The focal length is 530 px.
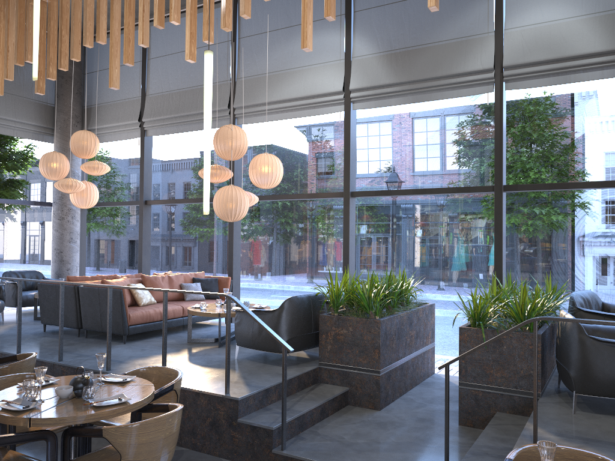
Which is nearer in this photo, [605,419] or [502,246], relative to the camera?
[605,419]

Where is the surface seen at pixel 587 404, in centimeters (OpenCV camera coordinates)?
(230, 143, 438)

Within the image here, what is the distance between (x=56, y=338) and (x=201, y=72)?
15.8 ft

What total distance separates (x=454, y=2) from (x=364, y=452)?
5592 mm

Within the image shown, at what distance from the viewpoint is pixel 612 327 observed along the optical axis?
4753 mm

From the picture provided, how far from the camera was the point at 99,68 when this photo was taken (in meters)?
10.4

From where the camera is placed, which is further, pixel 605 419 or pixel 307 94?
pixel 307 94

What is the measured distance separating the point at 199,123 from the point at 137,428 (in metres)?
6.62

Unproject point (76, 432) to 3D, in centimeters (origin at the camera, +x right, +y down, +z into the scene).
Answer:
(-144, 126, 332)

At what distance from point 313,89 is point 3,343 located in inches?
211

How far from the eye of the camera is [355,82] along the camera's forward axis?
7.50 metres

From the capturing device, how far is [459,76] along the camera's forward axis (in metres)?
6.79

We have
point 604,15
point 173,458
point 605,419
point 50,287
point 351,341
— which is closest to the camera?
point 605,419

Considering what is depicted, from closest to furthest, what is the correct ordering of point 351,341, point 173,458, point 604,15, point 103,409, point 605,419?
point 103,409, point 605,419, point 173,458, point 351,341, point 604,15

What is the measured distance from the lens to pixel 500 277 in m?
6.48

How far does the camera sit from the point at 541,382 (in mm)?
4561

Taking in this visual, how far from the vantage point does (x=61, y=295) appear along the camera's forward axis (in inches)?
225

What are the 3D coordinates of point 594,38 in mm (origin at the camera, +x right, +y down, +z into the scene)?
(3240, -2175, 6017)

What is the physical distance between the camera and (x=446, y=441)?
3.63 meters

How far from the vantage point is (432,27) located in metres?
7.01

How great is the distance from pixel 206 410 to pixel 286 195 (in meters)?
4.12

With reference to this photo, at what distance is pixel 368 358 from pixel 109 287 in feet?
8.83
